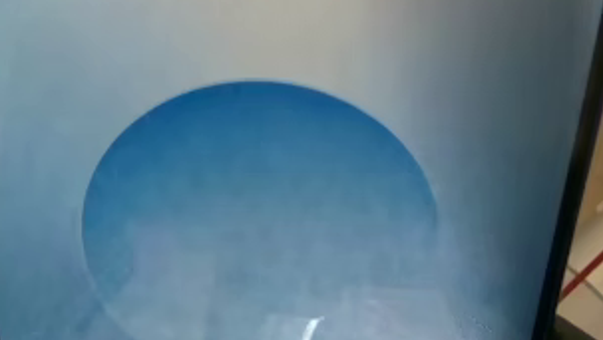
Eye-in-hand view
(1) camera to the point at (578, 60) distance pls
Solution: 7.1 centimetres
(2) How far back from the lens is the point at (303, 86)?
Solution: 7.2 centimetres
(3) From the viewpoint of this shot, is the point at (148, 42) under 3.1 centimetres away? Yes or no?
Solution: no
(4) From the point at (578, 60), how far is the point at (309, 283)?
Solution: 4.1 centimetres
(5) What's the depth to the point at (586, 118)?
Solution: 7.4 centimetres
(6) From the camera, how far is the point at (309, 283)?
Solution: 8.4 centimetres
